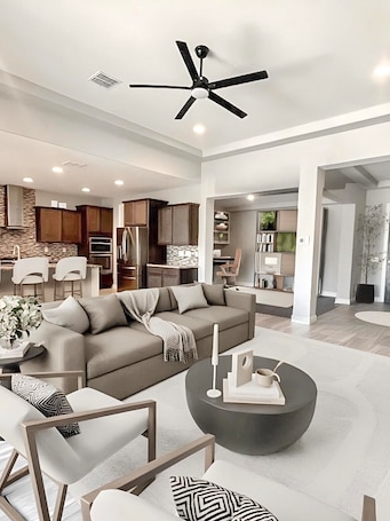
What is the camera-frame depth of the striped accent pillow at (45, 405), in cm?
140.6
